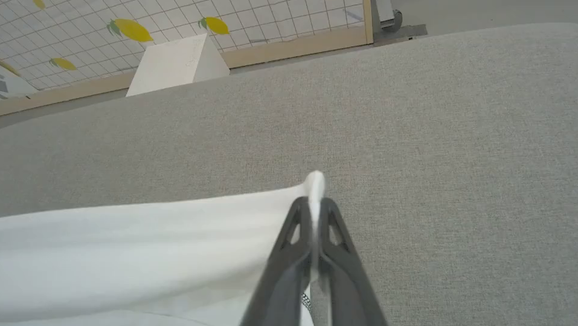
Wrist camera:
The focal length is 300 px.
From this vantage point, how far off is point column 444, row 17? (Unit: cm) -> About 86.2 cm
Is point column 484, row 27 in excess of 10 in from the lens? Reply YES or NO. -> YES
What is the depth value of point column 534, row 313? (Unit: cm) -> About 19.2 cm
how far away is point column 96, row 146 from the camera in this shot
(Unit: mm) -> About 428 mm
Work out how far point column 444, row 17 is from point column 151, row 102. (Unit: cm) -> About 84.3 cm
